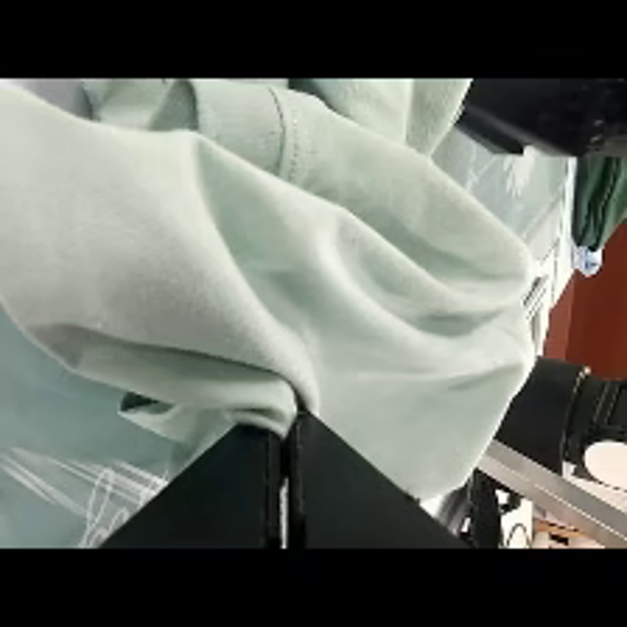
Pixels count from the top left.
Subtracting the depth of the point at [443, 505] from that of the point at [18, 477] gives -0.423 m.
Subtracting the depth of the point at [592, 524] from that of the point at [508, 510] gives 0.236 m.
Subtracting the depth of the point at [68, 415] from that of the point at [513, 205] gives 0.404 m.
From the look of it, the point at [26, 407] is 0.210 m from the camera.
